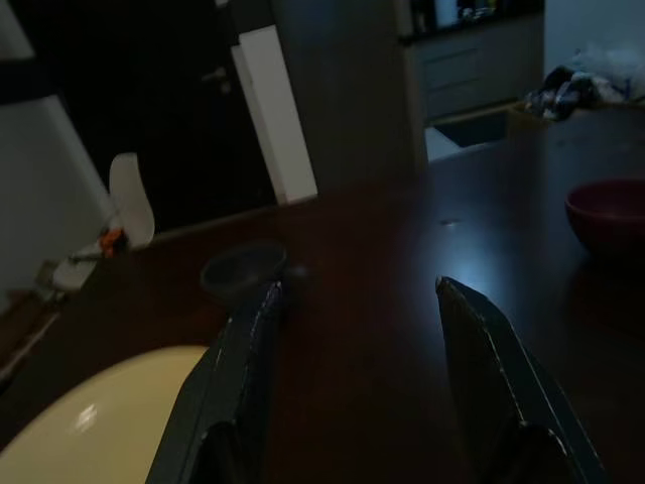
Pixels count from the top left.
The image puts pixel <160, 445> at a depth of 2.5 inches.
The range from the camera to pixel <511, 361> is 2.9 inches.
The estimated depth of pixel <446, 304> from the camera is 4.1 inches.
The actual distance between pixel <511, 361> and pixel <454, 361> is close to 1.0 inches.
